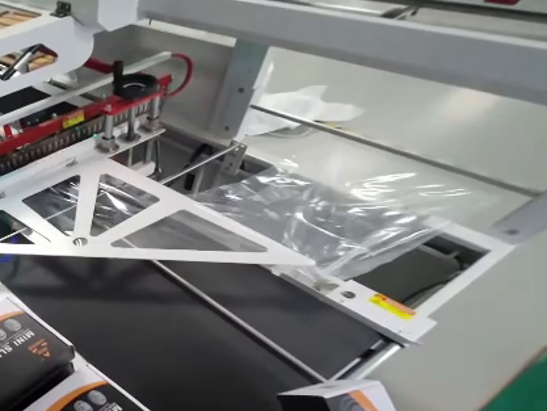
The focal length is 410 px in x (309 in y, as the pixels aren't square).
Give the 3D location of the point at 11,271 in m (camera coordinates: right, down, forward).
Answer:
(-0.484, 0.164, 0.725)

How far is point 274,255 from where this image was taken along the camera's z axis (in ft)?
2.784

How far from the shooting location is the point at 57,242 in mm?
719

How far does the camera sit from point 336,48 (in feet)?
2.663

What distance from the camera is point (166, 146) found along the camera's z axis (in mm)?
1535

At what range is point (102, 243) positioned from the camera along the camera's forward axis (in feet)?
2.473

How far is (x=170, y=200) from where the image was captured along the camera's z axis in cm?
87.6

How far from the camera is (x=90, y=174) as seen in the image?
0.882 metres

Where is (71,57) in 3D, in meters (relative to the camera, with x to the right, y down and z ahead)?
(-0.385, -0.425, 0.852)

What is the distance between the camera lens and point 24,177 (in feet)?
2.718

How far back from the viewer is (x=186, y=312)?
30.84 inches
